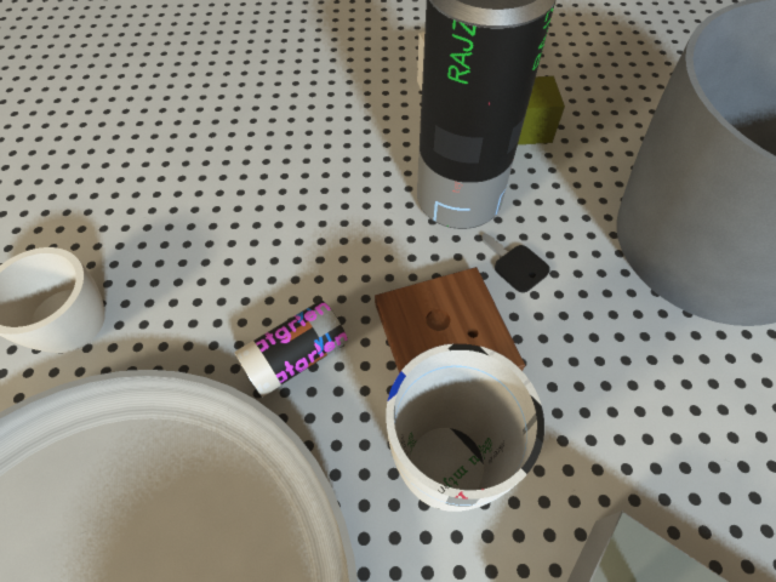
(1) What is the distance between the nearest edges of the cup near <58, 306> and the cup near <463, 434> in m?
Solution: 0.16
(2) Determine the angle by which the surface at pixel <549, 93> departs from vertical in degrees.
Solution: 90
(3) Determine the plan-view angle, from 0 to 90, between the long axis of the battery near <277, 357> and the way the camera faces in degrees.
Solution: 56
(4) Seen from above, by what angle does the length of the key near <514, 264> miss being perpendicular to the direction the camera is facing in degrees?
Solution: 51
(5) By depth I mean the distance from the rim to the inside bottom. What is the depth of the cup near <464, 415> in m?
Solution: 0.07
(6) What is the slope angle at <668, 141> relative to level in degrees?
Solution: 87
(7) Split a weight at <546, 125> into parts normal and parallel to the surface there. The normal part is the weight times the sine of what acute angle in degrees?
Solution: 0
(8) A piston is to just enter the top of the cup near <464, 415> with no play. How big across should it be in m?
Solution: 0.05
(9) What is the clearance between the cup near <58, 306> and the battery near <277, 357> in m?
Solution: 0.08
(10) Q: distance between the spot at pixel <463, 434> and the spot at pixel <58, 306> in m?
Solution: 0.23
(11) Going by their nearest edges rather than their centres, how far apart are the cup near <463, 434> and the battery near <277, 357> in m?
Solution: 0.05
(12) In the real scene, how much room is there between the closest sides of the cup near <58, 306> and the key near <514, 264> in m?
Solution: 0.21
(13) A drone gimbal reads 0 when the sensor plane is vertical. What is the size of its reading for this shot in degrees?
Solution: 59
